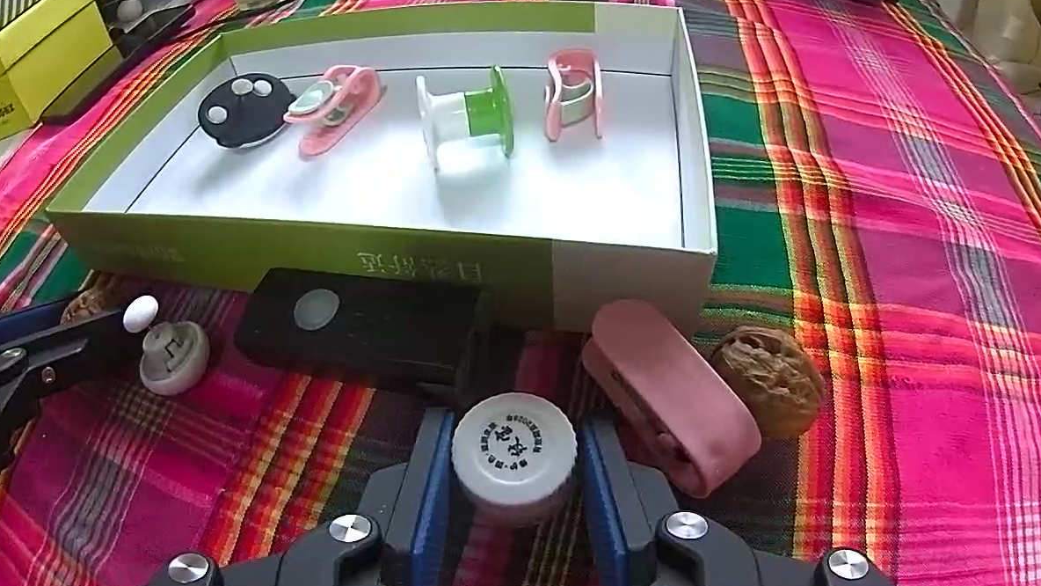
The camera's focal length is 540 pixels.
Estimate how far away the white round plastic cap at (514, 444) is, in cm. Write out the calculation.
Real span ≈ 2.8 cm
Edge pixels: (514, 392), (514, 523)
Span in the image = 523 - 392 = 131 px
Distance from the camera = focal length · real span / span in the image = 540 · 2.8 / 131 = 11.5 cm
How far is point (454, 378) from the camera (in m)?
0.120
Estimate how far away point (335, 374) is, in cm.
13.0
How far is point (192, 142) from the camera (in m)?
0.234
